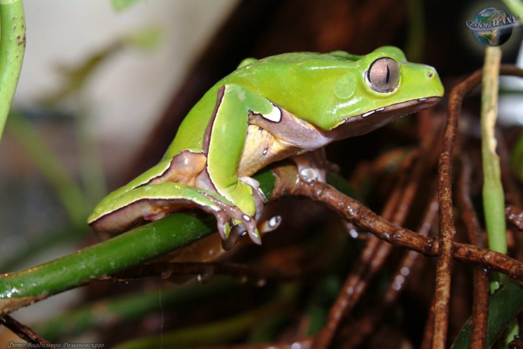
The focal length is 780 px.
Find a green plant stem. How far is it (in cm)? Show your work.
Pixel: (491, 156)
Endpoints: (489, 46), (495, 287)
Size in the image = √((495 - 489)² + (287 - 46)²) = 241 px
Real size ≈ 8.5 cm
Distance from the camera = focal length × real size / size in the image = 780 × 8.5 / 241 = 27.5 cm
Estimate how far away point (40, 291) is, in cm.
22.3
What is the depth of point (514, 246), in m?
0.317
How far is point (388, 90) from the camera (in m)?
0.271
